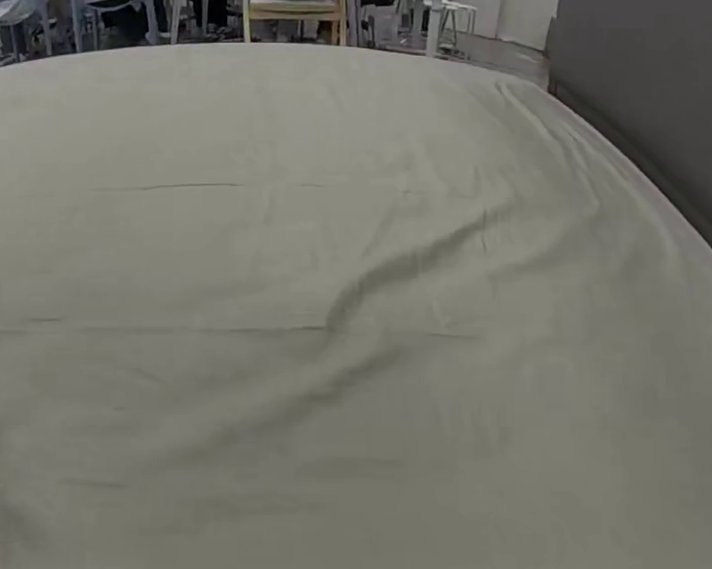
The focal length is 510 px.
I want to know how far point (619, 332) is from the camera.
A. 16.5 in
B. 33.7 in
A
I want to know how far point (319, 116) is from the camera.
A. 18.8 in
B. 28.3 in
B
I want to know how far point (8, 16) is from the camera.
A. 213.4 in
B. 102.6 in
B
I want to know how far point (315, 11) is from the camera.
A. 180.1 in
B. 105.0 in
B
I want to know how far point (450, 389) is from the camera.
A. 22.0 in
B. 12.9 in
B
